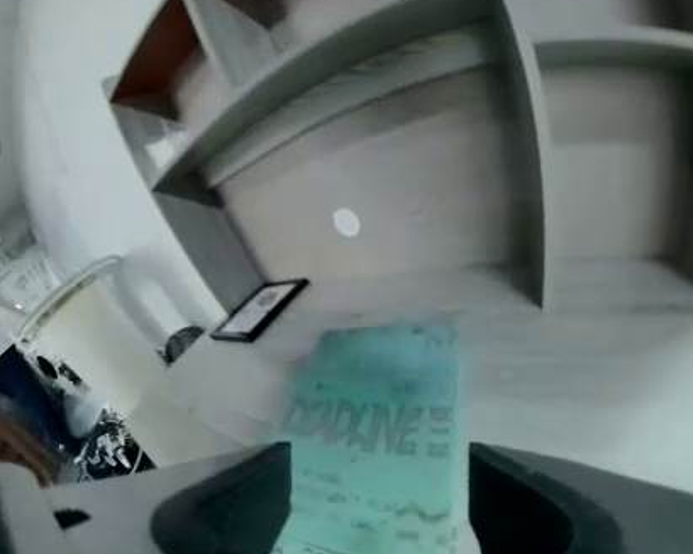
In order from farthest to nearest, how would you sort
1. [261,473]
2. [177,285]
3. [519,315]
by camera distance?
[177,285], [519,315], [261,473]

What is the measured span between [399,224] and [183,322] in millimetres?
1097

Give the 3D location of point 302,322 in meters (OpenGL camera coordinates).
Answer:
(-0.079, -0.080, -0.450)

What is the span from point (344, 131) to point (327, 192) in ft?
0.356

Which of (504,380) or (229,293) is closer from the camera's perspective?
(504,380)

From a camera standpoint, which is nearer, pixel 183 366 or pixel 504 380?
pixel 504 380

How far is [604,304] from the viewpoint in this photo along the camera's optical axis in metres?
0.223

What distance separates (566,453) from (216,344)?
59.7 cm

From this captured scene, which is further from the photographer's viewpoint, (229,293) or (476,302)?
(229,293)

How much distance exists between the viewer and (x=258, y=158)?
47.3 centimetres

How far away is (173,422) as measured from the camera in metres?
0.342

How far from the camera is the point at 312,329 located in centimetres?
41.8

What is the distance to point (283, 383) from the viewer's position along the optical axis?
0.326 m

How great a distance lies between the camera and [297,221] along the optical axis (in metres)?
0.522

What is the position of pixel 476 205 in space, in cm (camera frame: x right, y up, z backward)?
(19.4, 11.4, -36.0)

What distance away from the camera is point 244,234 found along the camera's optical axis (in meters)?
0.605

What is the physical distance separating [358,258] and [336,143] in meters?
0.211

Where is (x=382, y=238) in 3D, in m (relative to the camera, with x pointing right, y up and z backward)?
(0.063, 0.071, -0.462)

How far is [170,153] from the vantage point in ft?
1.384

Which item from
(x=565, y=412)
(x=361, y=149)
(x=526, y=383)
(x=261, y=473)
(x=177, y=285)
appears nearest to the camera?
(x=261, y=473)

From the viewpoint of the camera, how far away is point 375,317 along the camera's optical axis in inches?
14.99

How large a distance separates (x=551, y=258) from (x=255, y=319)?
50.8 centimetres

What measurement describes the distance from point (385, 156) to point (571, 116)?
265mm
